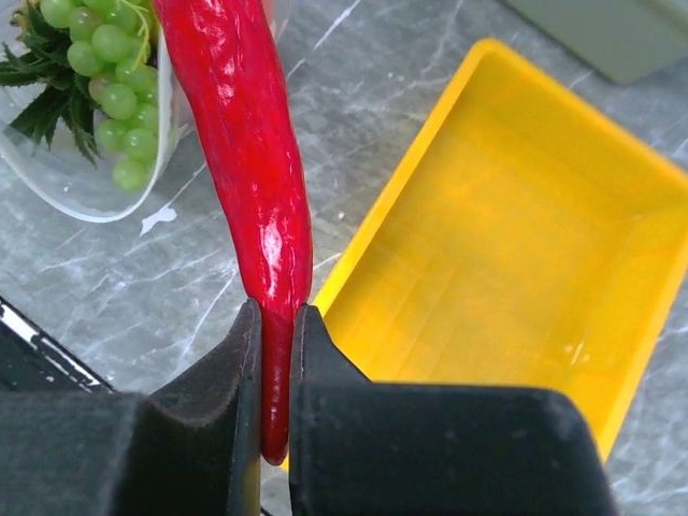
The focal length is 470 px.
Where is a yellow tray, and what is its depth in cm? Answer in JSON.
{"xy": [502, 284], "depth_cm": 41.5}
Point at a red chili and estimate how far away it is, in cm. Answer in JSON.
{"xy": [220, 47], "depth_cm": 13.3}
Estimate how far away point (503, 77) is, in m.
0.396
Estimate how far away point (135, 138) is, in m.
0.253
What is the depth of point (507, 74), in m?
0.393
